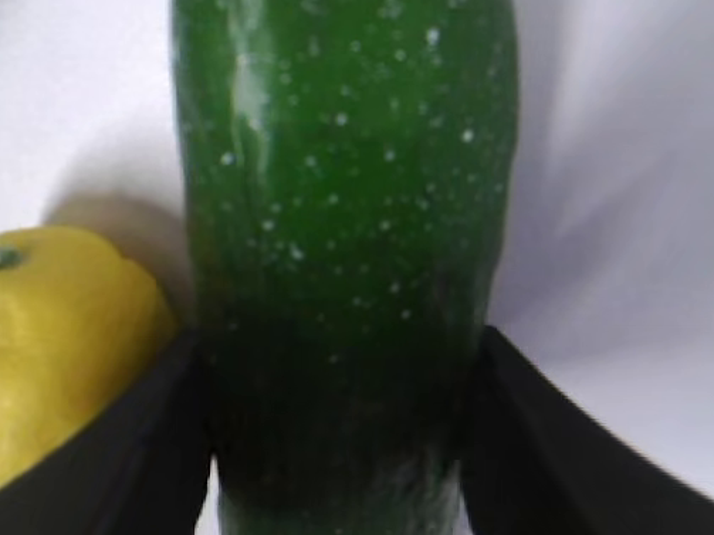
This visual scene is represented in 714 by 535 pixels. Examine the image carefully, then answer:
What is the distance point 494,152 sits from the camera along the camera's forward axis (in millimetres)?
86

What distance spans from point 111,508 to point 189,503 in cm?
3.3

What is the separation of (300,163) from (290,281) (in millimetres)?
15

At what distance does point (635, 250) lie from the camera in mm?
120

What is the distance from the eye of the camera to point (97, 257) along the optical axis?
4.36 inches

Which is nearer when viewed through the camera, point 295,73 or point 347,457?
point 295,73

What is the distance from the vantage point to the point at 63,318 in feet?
0.33

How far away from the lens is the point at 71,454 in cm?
8.0

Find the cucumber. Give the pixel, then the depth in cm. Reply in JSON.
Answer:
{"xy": [344, 199], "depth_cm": 8.0}

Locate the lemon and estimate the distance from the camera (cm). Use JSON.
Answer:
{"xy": [20, 356], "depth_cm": 9.7}

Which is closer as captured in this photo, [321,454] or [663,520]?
[663,520]

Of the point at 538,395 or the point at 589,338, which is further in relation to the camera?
the point at 589,338

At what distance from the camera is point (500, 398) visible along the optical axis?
0.312ft

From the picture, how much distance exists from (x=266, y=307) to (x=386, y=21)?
3.7cm

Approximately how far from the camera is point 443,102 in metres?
0.08

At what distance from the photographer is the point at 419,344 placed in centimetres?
9.3

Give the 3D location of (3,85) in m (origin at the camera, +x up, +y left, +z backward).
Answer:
(0.033, 0.065, -0.125)

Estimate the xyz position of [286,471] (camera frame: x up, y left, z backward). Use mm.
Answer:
(-29, 10, -102)
